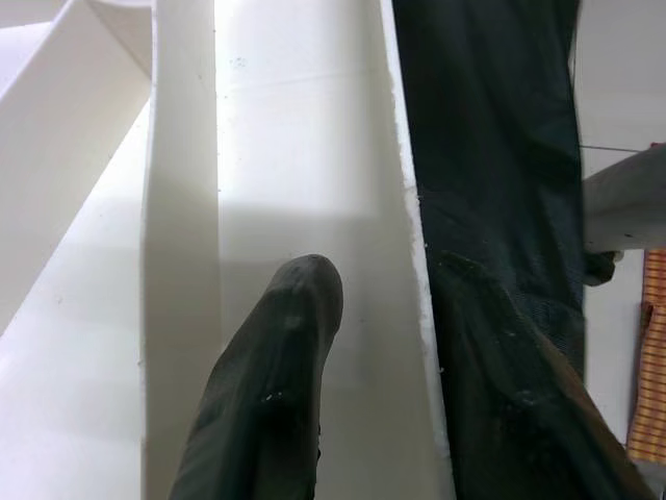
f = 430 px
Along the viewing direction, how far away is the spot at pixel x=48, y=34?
13.5 cm
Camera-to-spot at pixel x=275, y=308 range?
7.2 cm
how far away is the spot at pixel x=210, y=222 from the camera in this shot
14.4 cm
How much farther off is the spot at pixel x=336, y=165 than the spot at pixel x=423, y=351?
7.3 cm
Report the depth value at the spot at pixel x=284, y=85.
16.6 cm
